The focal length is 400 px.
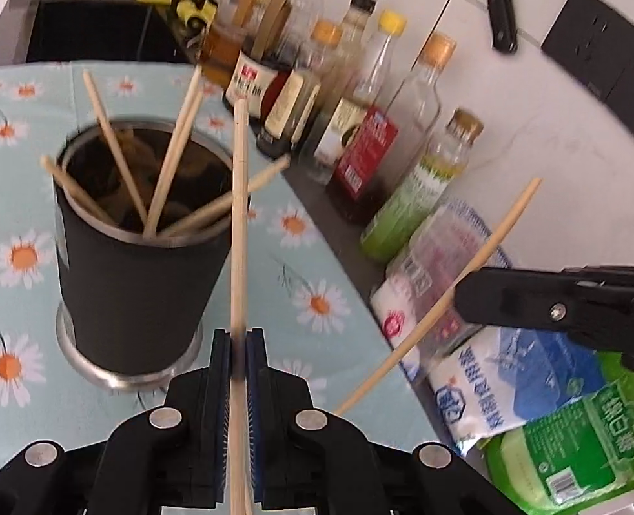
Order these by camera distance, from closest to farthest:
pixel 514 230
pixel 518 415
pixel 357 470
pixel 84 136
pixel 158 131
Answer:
pixel 357 470
pixel 84 136
pixel 158 131
pixel 518 415
pixel 514 230

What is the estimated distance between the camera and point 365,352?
1.263 ft

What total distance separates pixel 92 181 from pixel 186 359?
0.161 meters

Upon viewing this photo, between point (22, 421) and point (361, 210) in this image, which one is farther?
point (361, 210)

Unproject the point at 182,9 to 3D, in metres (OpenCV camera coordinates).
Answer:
(-0.291, -0.585, 0.765)

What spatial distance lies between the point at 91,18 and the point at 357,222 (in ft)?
2.755

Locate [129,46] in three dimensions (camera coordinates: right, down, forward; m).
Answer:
(-0.474, -0.562, 0.861)

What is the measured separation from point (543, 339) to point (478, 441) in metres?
0.137

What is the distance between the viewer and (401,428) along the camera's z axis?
0.347m

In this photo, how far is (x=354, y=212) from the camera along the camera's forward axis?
0.501 meters

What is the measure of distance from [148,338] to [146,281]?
0.062 m

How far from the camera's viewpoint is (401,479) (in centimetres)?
7.3

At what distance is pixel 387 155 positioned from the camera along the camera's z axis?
44.8 cm

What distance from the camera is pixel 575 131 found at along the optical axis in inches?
12.43

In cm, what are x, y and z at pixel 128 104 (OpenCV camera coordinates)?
(-25.5, -21.4, 48.0)

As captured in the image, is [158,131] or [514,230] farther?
[514,230]

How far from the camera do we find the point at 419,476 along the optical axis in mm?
67

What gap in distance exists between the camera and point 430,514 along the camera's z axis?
58 mm

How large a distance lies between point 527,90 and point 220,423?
415mm

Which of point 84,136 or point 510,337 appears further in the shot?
point 510,337

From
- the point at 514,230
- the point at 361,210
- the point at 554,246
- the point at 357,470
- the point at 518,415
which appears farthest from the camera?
the point at 361,210

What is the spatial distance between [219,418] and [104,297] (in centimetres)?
13.7

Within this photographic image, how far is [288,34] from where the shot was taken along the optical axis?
49.2 centimetres
